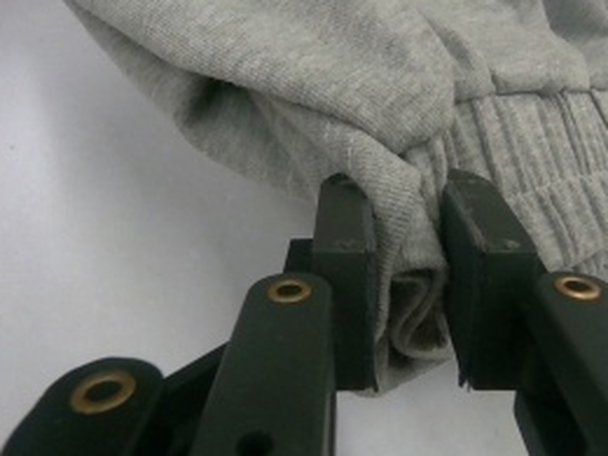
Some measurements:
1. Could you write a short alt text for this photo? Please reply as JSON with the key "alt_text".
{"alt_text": "A black robotic gripper pinching a piece of grey fabric above a pale surface"}
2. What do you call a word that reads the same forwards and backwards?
A palindrome
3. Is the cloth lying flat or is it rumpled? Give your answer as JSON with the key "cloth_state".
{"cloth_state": "rumpled"}
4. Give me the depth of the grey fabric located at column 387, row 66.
10.2 cm
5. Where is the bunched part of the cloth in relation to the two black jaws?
The bunched part of the cloth is between the two black jaws.
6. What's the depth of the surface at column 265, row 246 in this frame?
17.6 cm
